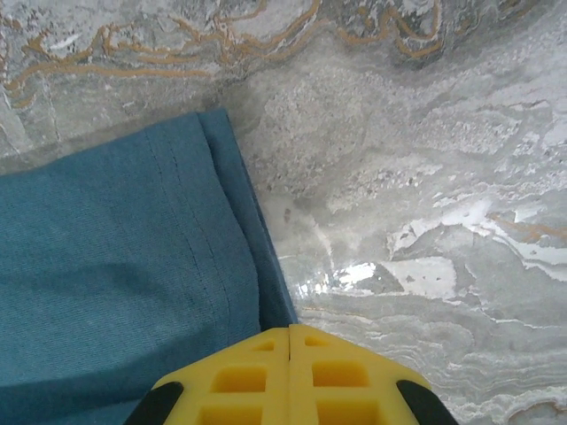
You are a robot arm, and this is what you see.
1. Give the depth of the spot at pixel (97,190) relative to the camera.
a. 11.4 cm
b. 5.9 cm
a. 11.4 cm
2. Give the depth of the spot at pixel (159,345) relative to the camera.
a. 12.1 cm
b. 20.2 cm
a. 12.1 cm
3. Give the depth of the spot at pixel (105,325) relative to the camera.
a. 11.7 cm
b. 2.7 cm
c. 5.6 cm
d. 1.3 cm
a. 11.7 cm
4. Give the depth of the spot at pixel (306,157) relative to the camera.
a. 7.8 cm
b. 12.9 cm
b. 12.9 cm
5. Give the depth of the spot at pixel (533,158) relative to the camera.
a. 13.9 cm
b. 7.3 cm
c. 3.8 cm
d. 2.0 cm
a. 13.9 cm
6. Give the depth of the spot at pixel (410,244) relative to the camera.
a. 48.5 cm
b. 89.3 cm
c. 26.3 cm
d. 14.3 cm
d. 14.3 cm
